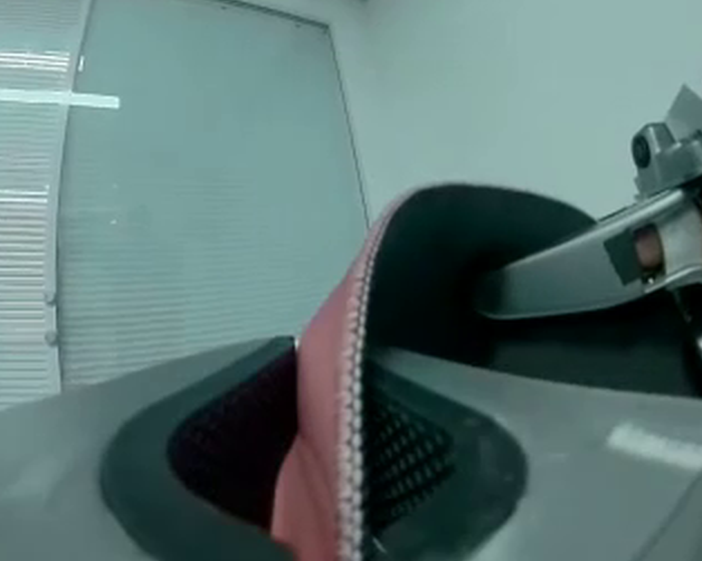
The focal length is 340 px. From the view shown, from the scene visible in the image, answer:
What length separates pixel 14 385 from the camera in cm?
64.9

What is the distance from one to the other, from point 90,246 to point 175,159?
369 millimetres

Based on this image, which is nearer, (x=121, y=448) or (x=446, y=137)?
(x=121, y=448)

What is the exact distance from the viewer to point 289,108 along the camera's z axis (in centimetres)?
114.5

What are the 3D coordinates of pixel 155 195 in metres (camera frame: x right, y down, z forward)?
(-0.576, -0.224, 0.870)

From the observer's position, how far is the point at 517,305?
6.21 inches

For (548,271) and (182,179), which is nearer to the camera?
(548,271)

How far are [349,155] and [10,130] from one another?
120.7 cm

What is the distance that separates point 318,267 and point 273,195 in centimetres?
29.2

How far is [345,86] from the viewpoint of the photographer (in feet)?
4.255

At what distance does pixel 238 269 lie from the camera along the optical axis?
1017mm

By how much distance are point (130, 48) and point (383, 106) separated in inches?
43.73

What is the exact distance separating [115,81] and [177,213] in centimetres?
49.8

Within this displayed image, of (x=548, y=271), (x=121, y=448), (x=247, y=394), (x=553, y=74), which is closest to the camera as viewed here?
(x=121, y=448)

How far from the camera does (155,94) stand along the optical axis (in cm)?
85.4

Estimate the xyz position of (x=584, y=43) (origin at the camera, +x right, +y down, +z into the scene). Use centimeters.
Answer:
(74.4, -63.5, 76.2)

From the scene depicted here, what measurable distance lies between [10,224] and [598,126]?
1.662m

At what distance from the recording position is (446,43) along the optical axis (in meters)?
1.120

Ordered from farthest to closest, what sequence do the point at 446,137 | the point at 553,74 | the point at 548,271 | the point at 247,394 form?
1. the point at 446,137
2. the point at 553,74
3. the point at 548,271
4. the point at 247,394

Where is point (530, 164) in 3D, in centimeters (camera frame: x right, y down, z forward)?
(58.6, -33.4, 99.2)

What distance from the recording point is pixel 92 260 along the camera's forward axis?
77.3cm

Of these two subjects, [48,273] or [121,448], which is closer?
[121,448]

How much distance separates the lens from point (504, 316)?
17.0 cm
